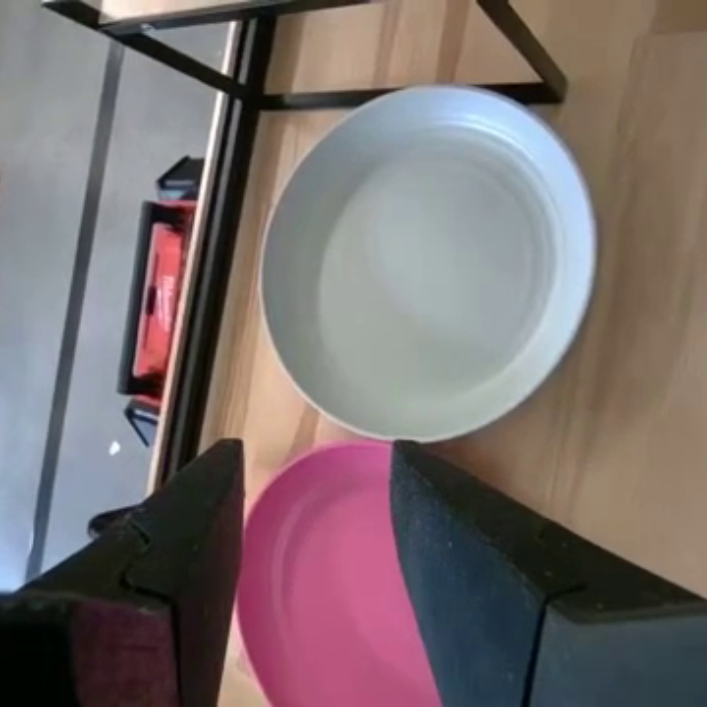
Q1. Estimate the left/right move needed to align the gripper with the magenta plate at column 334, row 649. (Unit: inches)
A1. 1.2 in right

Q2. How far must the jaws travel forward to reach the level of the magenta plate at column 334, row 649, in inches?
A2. 8.3 in

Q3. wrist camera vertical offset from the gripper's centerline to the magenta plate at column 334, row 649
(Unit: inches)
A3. 9.8 in down

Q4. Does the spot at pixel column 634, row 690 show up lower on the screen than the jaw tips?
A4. yes

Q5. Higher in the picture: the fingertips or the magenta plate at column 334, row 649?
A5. the fingertips

